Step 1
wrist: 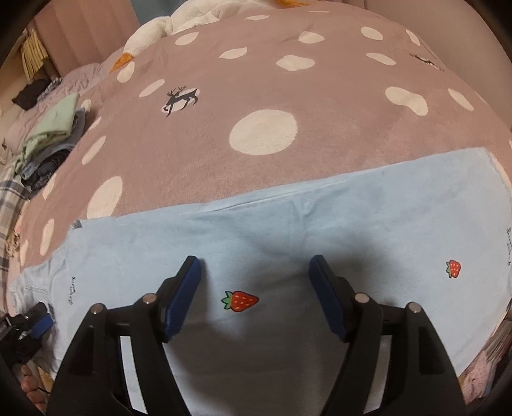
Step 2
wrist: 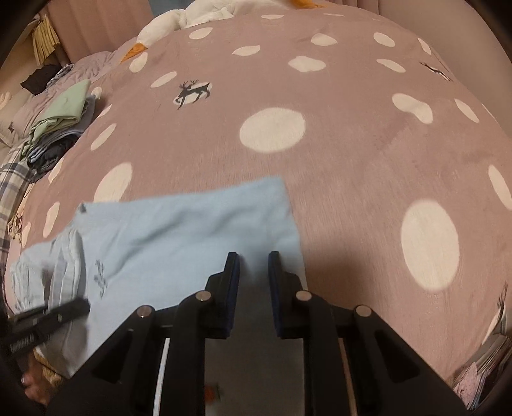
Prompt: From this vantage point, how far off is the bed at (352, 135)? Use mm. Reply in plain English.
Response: The camera depth at the bed at (352, 135) is 161 mm.

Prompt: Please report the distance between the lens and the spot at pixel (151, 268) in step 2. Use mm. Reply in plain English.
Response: The z-distance from the camera to the spot at pixel (151, 268) in step 2 is 127 mm.

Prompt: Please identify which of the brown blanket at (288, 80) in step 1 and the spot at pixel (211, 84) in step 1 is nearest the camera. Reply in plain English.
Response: Of the two, the brown blanket at (288, 80) in step 1 and the spot at pixel (211, 84) in step 1, the one nearest the camera is the brown blanket at (288, 80) in step 1.

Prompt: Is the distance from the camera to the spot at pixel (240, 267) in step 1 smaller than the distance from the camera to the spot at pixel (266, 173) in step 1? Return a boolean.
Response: true

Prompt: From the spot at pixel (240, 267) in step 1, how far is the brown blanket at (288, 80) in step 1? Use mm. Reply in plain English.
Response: Straight-line distance, the spot at pixel (240, 267) in step 1 to the brown blanket at (288, 80) in step 1: 239 mm.

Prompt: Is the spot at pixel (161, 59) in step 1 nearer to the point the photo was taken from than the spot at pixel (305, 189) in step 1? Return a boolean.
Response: false

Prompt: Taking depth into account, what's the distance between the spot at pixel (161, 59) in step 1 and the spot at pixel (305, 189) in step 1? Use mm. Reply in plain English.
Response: The actual distance between the spot at pixel (161, 59) in step 1 and the spot at pixel (305, 189) in step 1 is close to 514 mm.

